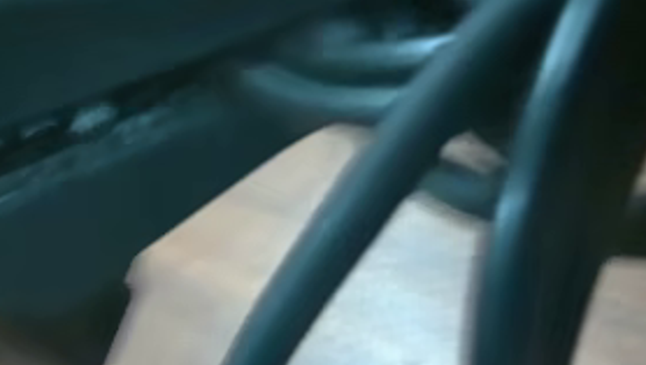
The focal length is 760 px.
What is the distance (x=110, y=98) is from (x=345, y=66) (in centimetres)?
2.4

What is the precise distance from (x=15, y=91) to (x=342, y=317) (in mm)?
254

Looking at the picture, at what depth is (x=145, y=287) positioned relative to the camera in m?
0.393

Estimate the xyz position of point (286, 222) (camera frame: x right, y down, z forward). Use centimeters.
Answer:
(-1.7, 1.9, 36.4)

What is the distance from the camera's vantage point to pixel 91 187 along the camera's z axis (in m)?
0.081

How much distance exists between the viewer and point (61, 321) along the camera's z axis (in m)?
0.103

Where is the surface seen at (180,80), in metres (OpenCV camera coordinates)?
(-0.014, -0.010, 0.075)

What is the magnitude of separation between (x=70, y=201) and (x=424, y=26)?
0.137ft

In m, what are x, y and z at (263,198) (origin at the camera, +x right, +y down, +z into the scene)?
(-0.030, 0.008, 0.383)

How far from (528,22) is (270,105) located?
2.6 cm

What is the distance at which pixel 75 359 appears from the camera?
0.360 feet

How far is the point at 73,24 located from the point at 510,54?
0.040 metres

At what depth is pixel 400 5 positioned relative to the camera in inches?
2.86

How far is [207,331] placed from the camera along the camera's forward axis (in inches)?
13.80

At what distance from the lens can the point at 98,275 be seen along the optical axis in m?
0.091

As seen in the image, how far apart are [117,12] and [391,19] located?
0.026 meters

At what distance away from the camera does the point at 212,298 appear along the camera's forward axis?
14.25 inches

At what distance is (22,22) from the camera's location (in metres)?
0.066
